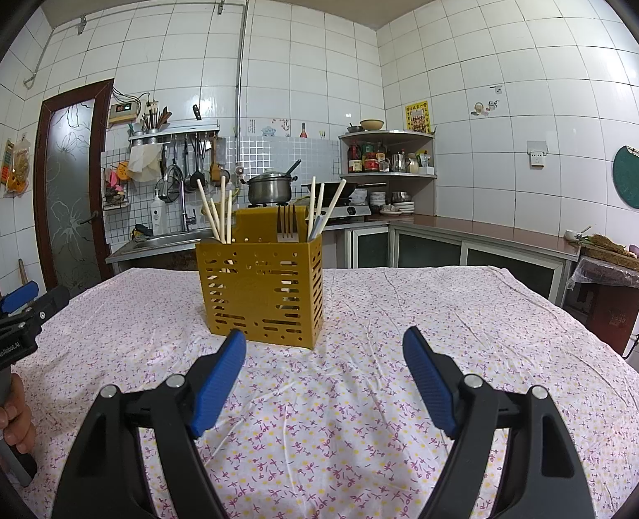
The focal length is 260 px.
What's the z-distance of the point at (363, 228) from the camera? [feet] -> 4.7
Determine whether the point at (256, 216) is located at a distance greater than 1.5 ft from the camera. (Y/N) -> N
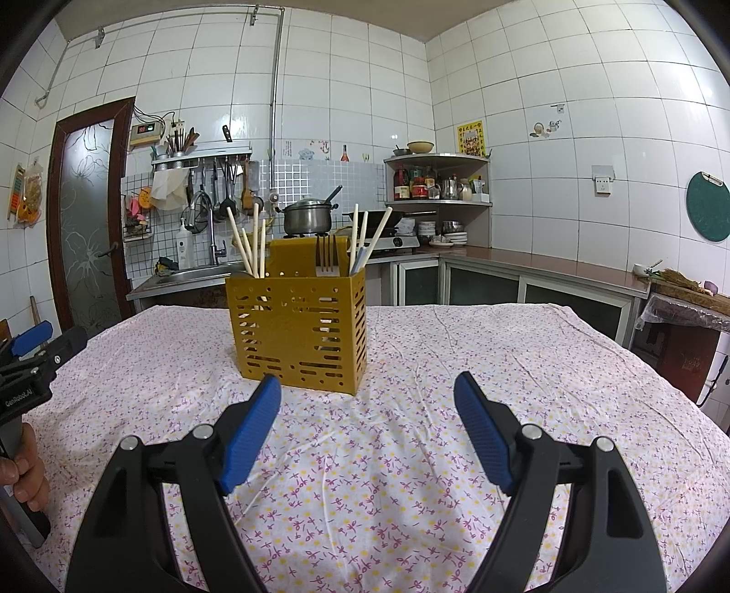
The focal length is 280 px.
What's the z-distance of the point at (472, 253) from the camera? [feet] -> 5.0
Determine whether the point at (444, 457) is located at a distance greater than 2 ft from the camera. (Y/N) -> N
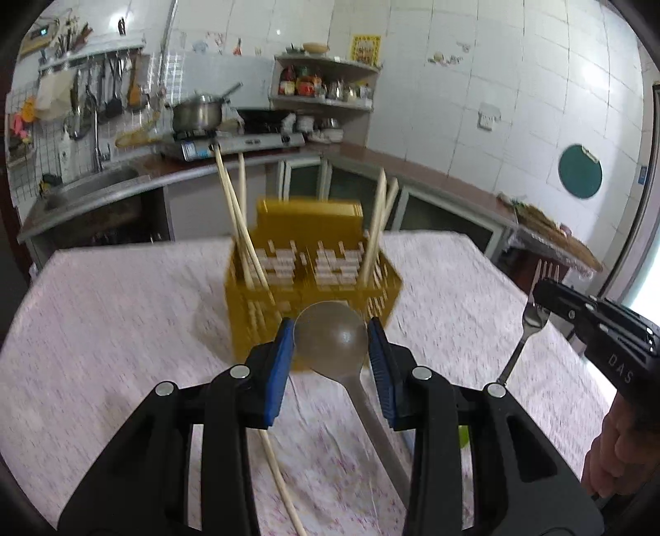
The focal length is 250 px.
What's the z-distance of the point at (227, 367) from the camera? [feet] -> 0.8
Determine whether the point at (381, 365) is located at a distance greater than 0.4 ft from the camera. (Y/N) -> N
